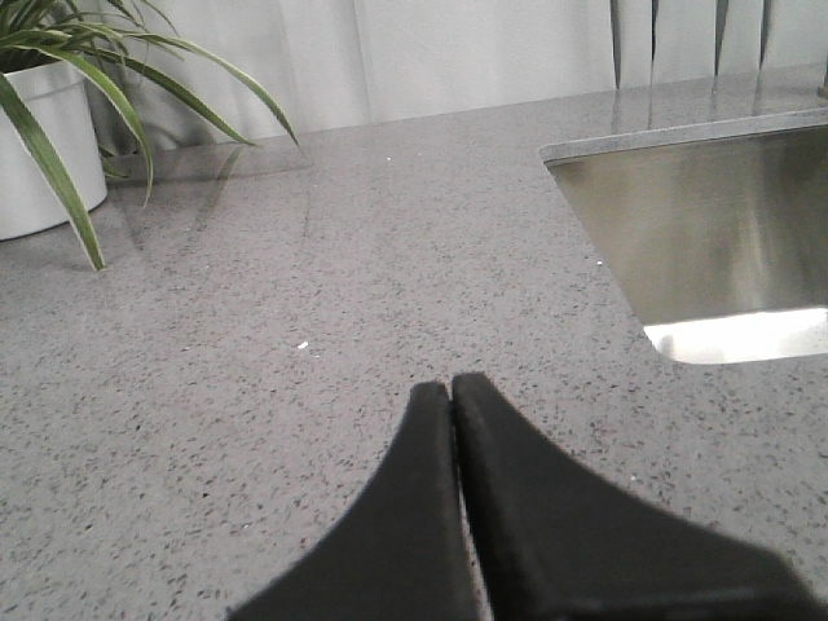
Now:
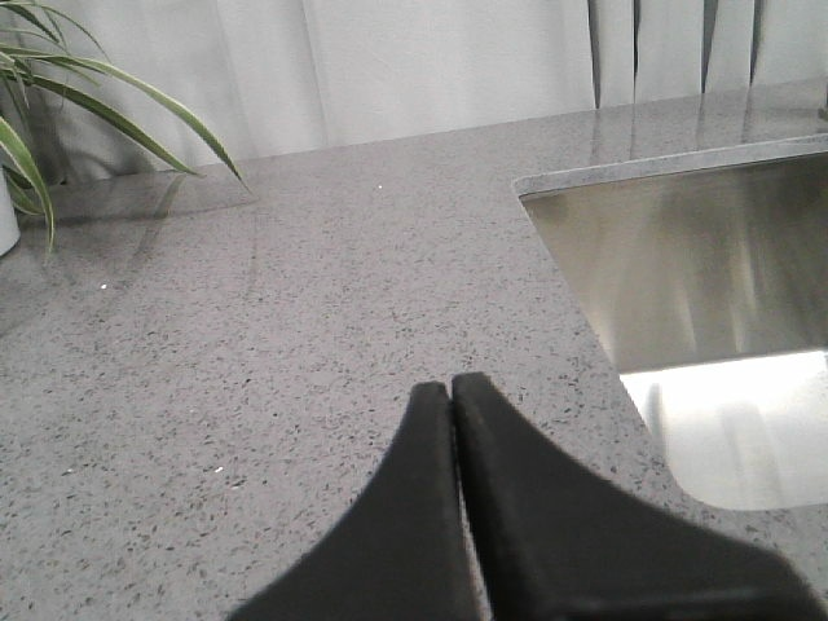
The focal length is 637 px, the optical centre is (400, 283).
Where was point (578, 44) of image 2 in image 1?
[601, 29]
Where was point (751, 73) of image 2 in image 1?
[760, 57]
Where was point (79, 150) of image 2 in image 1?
[151, 124]
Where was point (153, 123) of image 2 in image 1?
[215, 99]
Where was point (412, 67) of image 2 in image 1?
[448, 50]
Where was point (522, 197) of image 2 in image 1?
[546, 162]
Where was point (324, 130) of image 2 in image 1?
[367, 106]
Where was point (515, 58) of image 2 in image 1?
[543, 42]
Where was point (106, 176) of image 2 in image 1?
[173, 147]
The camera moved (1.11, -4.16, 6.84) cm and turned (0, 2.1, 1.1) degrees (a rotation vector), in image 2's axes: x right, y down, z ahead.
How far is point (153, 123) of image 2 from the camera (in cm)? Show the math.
Match in image 1: (215, 99)
Lens distortion: small
Corrected for the turn = (215, 99) rotated by (0, -2.1, -1.1) degrees = (186, 101)
Shift in x = 186 - 153 = 33 px
Pixels from centre = 186 - 400 = -214 px
Depth = (focal length * move right - pixels from centre * move ahead) / shift = (637 * 1.11 - (-214) * 6.84) / 33 = (707.07 - (-1463.76)) / 33 = 2170.83 / 33 = 65.8 cm
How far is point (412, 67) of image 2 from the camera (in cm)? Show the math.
Match in image 1: (448, 50)
Lens distortion: small
Corrected for the turn = (448, 50) rotated by (0, -2.1, -1.1) degrees = (420, 50)
Shift in y = 50 - 67 = -17 px
Pixels from centre = 50 - 283 = -233 px
Depth = (focal length * move down - pixels from centre * move ahead) / shift = (637 * (-4.16) - (-233) * 6.84) / (-17) = (-2649.92 - (-1593.72)) / (-17) = -1056.2 / (-17) = 62.1 cm
